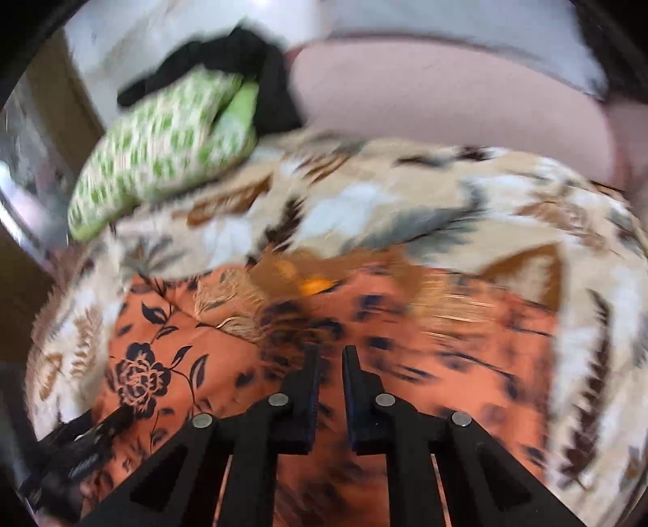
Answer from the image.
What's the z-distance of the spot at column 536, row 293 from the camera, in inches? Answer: The z-distance from the camera to the spot at column 536, row 293 is 7.5 in.
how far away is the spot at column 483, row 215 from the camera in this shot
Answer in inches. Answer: Looking through the camera, the spot at column 483, row 215 is about 9.8 in away.
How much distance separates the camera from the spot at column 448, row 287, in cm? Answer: The spot at column 448, row 287 lies at roughly 20.6 cm from the camera.
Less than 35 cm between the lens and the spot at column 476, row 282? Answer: Yes
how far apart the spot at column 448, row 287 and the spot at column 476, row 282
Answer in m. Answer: From the spot at column 448, row 287 to the spot at column 476, row 282 it is 0.032 m.
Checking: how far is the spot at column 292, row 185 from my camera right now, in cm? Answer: The spot at column 292, row 185 is at a depth of 32.7 cm.
